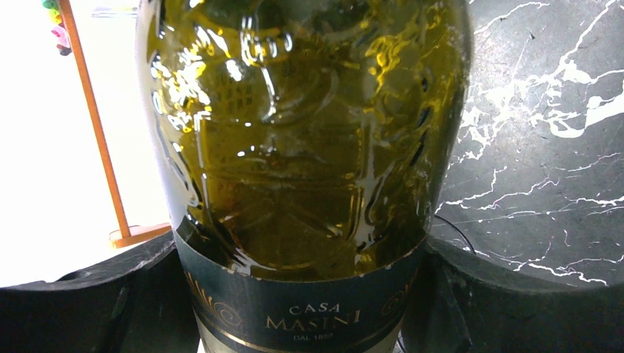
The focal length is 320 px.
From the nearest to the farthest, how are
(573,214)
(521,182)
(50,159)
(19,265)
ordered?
1. (573,214)
2. (521,182)
3. (19,265)
4. (50,159)

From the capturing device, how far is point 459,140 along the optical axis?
30.9 centimetres

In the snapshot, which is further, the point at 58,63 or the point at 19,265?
the point at 58,63

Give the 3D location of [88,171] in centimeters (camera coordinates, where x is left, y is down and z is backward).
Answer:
(38.6, -0.9, -54.2)

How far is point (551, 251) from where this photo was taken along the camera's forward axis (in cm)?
26.3

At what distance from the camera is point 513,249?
0.288m

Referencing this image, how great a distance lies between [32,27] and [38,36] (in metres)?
0.016

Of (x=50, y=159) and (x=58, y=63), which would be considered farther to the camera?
(x=58, y=63)

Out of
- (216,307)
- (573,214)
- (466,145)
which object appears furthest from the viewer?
(466,145)

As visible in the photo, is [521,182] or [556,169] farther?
[521,182]

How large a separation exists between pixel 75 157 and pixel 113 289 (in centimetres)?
59.7

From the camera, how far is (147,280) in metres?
0.080

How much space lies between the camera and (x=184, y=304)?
0.333 feet

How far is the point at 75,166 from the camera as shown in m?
0.534

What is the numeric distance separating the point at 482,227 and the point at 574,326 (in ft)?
0.949

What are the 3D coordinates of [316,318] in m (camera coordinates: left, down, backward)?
(-0.001, 0.031, -0.069)

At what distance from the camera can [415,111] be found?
61 mm

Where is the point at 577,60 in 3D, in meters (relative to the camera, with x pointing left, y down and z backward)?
(-0.184, -0.081, -0.223)

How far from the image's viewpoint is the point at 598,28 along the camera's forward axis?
212mm

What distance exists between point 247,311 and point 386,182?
0.136ft

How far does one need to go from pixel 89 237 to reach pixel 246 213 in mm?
590

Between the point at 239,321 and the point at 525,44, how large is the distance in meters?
0.285

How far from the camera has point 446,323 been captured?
84 mm
